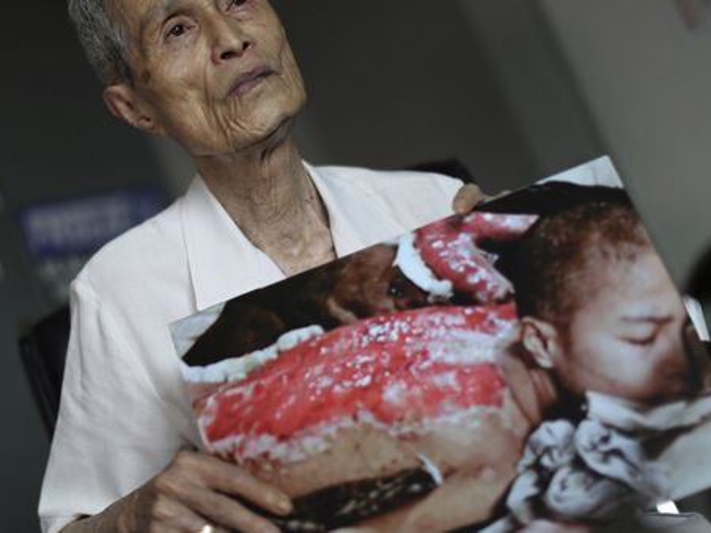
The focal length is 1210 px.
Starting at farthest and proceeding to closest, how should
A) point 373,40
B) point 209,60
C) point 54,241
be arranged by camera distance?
point 373,40 > point 54,241 > point 209,60

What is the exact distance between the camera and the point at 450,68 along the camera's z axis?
186 inches

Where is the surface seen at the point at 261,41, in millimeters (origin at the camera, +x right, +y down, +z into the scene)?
(-102, -244, 1316)

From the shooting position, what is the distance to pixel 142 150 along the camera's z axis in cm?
426

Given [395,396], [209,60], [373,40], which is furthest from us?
[373,40]

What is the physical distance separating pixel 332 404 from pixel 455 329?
0.13m

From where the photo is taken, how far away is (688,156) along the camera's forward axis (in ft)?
13.1

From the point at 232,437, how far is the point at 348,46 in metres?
4.12

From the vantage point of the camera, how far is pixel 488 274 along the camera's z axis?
1.10 meters

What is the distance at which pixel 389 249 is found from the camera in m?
1.11

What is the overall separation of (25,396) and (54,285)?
1.32 ft

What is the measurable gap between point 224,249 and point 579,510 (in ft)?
1.75

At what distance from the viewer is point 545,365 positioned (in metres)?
1.07

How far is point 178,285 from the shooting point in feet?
4.52

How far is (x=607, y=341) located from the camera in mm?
1081

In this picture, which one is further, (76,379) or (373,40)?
(373,40)

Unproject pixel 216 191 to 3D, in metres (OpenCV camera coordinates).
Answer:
(-0.16, -0.09, 1.43)

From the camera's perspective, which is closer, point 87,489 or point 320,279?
point 320,279

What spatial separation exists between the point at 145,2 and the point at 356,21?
148 inches

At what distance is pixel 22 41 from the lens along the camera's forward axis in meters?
4.06

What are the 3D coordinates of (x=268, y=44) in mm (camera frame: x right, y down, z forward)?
(-95, -242, 1321)

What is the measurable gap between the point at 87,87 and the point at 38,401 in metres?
2.66

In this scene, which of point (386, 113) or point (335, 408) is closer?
point (335, 408)
